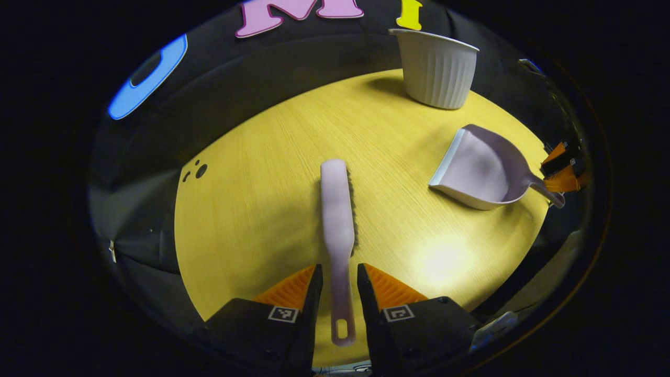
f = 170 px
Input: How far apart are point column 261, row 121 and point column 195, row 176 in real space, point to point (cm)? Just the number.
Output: 27
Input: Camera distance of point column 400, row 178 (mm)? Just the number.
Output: 257
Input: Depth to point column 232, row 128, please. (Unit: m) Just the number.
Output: 0.40
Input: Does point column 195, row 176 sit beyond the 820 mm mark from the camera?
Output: no
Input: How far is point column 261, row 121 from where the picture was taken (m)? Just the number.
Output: 0.42
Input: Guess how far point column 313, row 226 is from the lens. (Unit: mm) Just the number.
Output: 244
